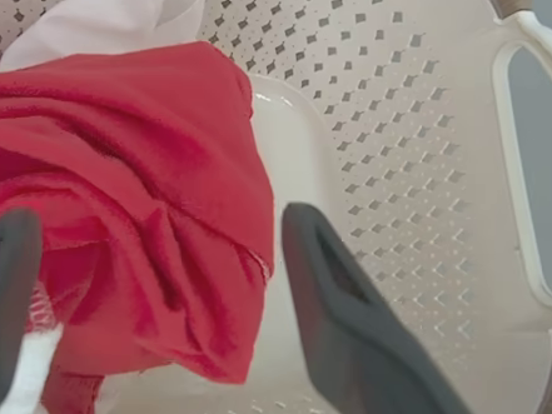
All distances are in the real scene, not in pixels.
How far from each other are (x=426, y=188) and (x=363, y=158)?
3.5cm

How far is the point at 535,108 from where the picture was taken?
42.1cm

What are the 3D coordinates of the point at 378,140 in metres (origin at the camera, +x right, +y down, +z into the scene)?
(0.040, -0.026, 0.249)

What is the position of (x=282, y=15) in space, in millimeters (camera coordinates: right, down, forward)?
(3, -82, 258)

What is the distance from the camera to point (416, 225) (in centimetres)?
23.6

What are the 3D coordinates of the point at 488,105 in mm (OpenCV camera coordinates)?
(68, -33, 205)

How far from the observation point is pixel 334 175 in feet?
0.899

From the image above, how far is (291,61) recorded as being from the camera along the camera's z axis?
0.276 m

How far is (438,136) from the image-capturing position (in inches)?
8.85

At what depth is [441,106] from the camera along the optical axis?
0.222 meters

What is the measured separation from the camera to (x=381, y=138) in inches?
9.76

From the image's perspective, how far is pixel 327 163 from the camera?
0.911 feet

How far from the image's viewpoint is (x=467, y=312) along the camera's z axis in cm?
21.6
